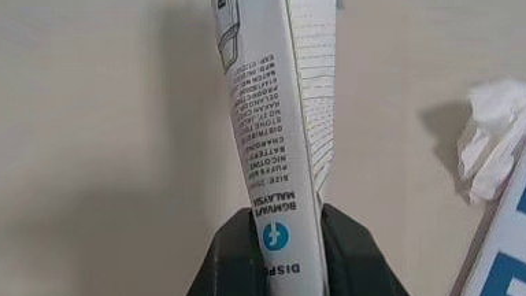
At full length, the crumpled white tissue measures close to 53 millimeters.
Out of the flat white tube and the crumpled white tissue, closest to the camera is the flat white tube.
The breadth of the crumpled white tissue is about 27 millimeters.
